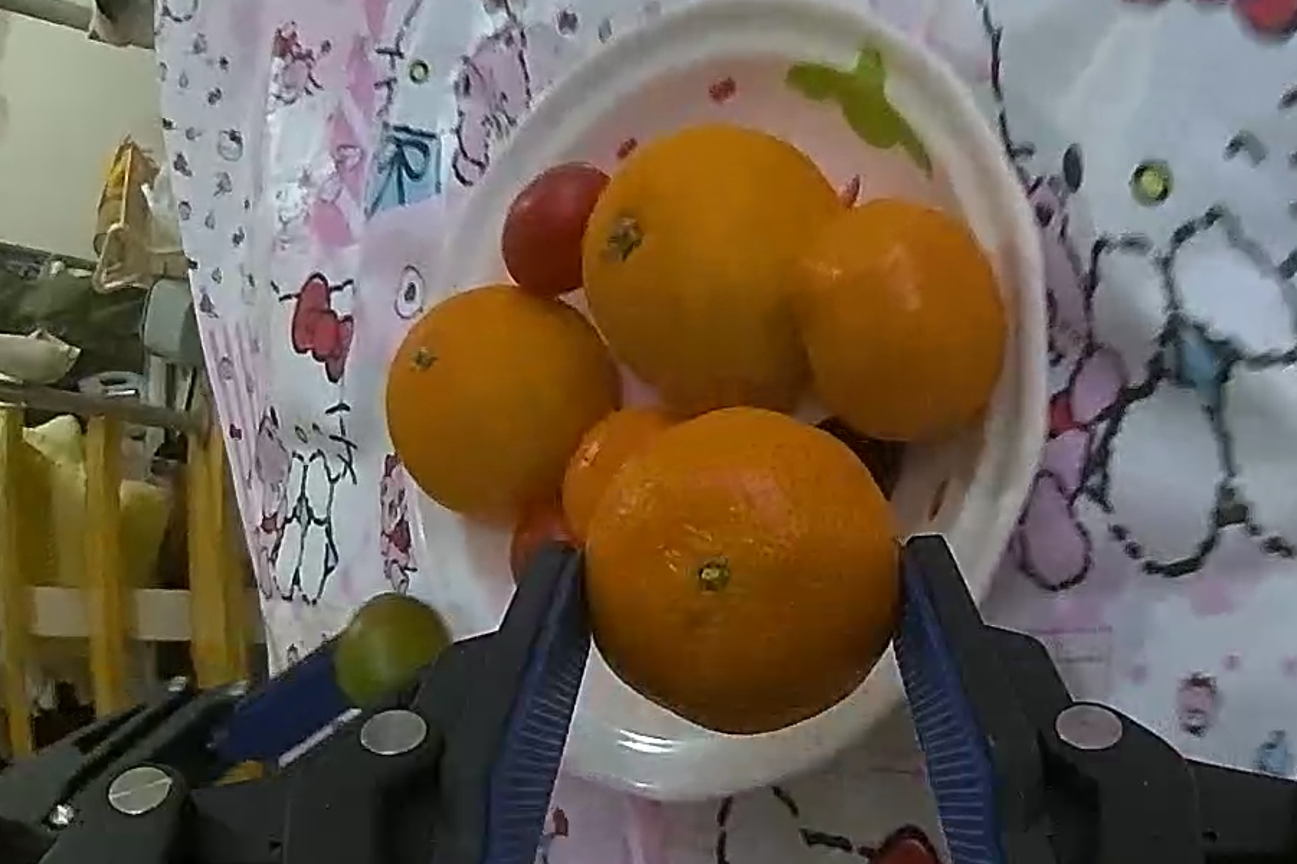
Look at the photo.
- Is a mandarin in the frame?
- Yes
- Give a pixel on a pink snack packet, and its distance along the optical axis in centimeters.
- I don't see a pink snack packet.
